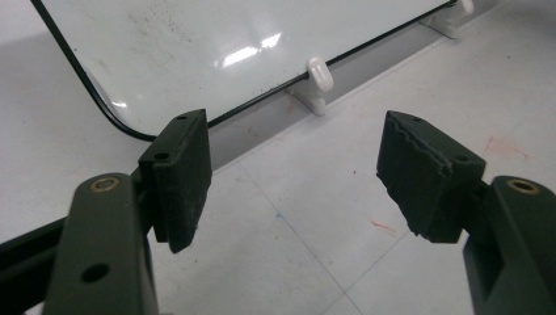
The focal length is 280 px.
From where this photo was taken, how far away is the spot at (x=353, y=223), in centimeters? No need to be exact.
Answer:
It's 15 cm away.
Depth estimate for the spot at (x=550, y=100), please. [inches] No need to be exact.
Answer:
Estimated at 8 in.
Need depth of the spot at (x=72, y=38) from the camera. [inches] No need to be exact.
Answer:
Approximately 5 in.
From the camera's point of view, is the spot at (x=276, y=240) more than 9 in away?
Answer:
no
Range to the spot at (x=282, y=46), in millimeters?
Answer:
167 mm or so.
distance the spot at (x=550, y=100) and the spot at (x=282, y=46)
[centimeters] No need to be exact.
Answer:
Close to 21 cm.
